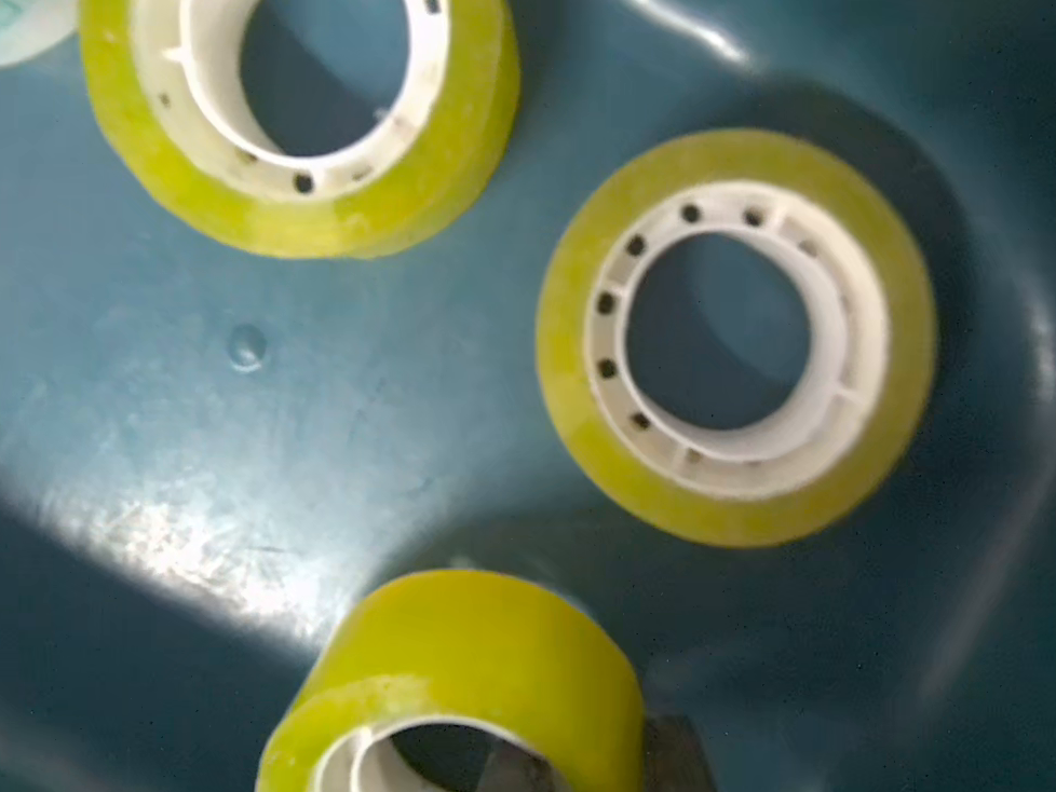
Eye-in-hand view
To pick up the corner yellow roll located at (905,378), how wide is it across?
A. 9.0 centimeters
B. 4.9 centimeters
B
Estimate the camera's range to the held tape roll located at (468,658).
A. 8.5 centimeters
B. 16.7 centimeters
A
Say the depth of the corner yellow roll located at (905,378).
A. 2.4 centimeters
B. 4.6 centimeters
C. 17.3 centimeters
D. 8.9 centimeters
D
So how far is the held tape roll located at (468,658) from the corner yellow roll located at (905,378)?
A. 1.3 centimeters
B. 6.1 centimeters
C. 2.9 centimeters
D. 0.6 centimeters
B
